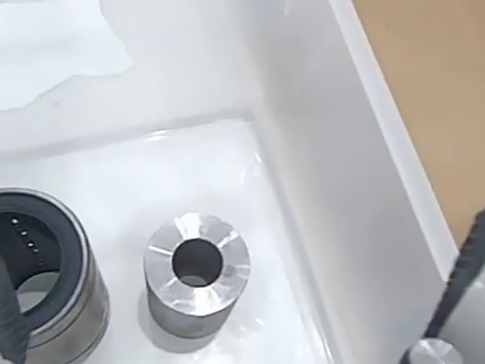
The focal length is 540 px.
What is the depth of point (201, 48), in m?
0.227
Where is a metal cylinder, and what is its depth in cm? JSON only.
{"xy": [193, 260], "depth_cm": 20.0}
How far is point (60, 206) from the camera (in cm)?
17.4
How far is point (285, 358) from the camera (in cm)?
23.5
